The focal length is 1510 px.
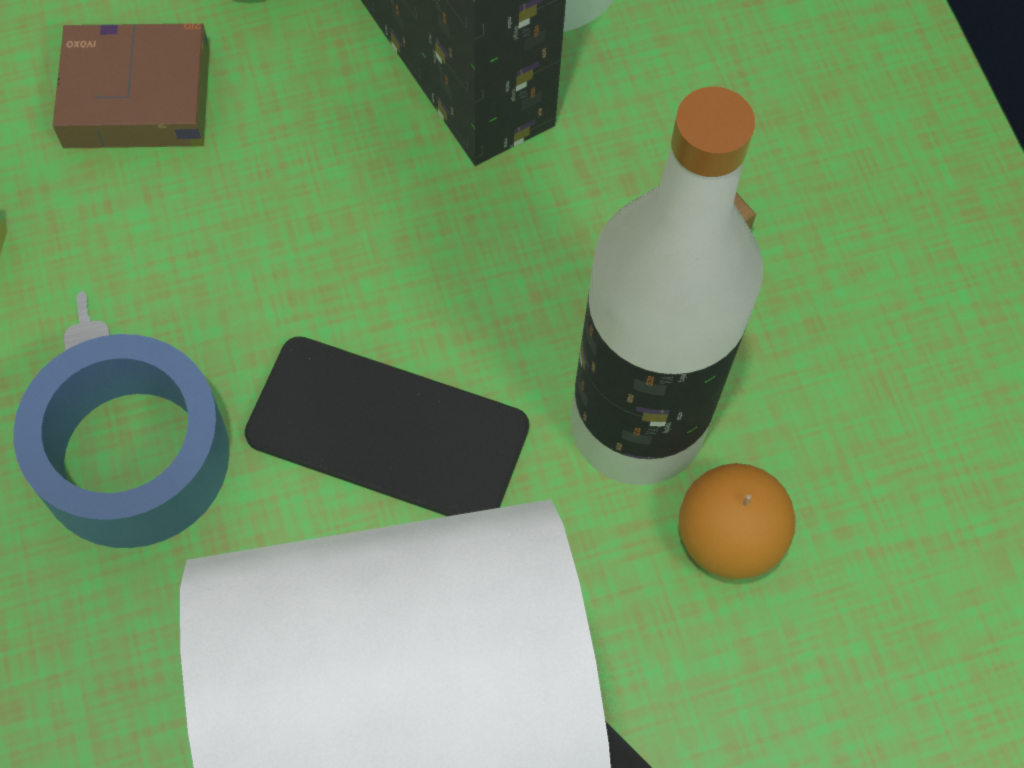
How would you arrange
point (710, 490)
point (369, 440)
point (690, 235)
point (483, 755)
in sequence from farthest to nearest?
point (369, 440)
point (710, 490)
point (690, 235)
point (483, 755)

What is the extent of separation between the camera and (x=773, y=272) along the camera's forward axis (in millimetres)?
888

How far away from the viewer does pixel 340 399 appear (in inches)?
33.07

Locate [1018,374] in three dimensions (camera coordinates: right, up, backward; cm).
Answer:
(29.0, 0.5, -86.4)

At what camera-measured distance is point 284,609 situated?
0.43m

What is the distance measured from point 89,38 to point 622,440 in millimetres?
415

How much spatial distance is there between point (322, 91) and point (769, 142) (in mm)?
277

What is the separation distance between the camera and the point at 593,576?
81.1 centimetres

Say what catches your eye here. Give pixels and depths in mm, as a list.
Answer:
- phone (387,429): 833 mm
- bottle (669,302): 648 mm

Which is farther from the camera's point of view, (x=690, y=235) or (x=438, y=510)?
(x=438, y=510)

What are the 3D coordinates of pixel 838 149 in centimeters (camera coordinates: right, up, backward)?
(20.0, 14.3, -92.3)

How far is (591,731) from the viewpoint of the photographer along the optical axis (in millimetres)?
428

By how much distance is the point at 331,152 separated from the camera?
914mm

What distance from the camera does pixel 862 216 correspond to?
90.4 centimetres

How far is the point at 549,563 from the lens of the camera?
443 millimetres

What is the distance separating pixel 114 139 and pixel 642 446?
37.5 centimetres

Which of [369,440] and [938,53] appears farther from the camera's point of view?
[938,53]

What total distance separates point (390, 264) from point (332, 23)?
17.7 cm
